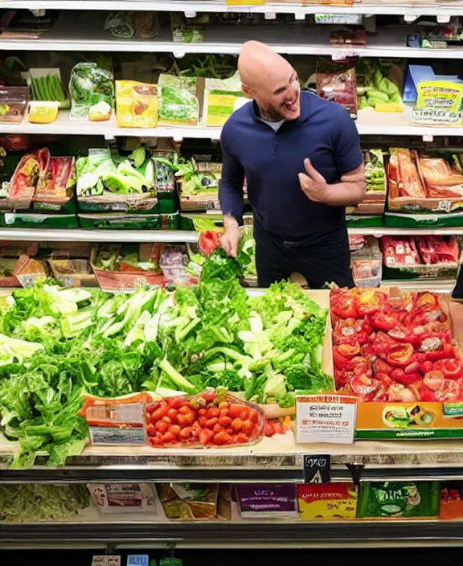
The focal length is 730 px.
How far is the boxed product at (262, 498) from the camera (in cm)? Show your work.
Edge pixels: (237, 501), (297, 500)
Actual span ≈ 21.1 cm
Span in pixels = √((297 - 237)² + (501 - 500)²) = 60 px
Distance = focal length · actual span / span in pixels = 730 · 21.1 / 60 = 256.7 cm
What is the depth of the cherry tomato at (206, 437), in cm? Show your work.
Edge pixels: (205, 428), (205, 447)
Actual span ≈ 5.6 cm
Span in pixels = 447 - 428 = 19 px
Distance = focal length · actual span / span in pixels = 730 · 5.6 / 19 = 215.2 cm
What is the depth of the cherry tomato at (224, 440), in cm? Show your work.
Edge pixels: (212, 439), (233, 439)
Actual span ≈ 6.4 cm
Span in pixels = 233 - 212 = 21 px
Distance = focal length · actual span / span in pixels = 730 · 6.4 / 21 = 222.5 cm
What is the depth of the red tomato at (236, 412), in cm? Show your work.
Edge pixels: (229, 412), (245, 412)
Actual span ≈ 4.9 cm
Span in pixels = 245 - 229 = 16 px
Distance = focal length · actual span / span in pixels = 730 · 4.9 / 16 = 223.6 cm
